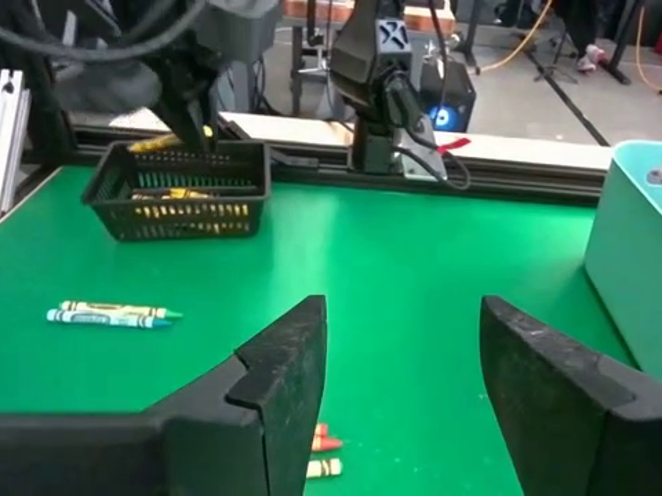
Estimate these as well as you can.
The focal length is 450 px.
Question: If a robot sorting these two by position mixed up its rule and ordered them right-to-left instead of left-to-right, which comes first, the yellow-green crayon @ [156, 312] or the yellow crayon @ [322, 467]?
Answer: the yellow crayon

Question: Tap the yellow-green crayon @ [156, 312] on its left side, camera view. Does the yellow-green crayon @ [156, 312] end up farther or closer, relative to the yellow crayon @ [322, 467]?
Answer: closer

